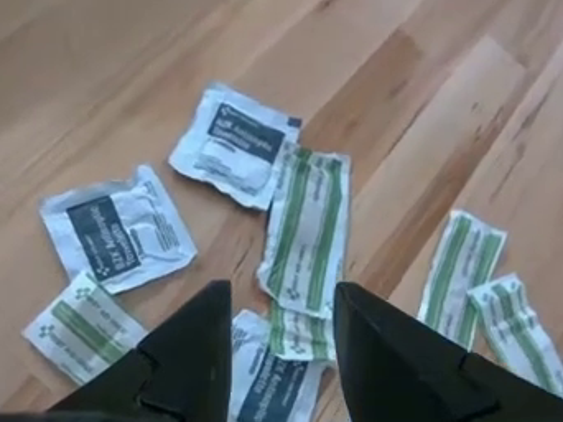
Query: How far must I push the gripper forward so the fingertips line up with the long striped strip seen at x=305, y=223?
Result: 5.7 inches.
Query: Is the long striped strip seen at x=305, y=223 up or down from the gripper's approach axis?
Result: Down.
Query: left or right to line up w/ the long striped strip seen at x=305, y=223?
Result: Right.
